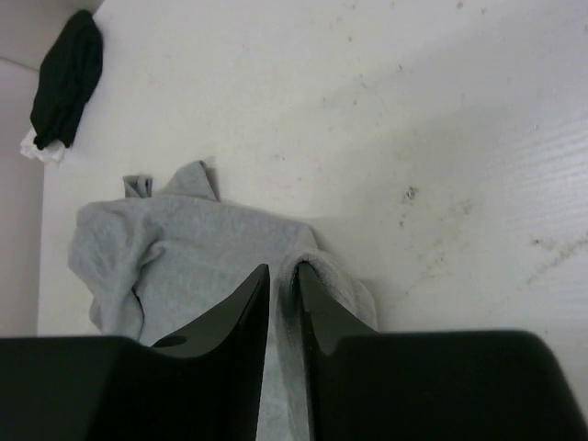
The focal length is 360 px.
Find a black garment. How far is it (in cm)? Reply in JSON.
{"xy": [70, 71], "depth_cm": 55.5}
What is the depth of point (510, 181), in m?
0.18
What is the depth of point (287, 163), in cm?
27.9
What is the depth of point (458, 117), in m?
0.20
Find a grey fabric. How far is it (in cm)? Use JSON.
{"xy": [358, 293], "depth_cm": 21.4}
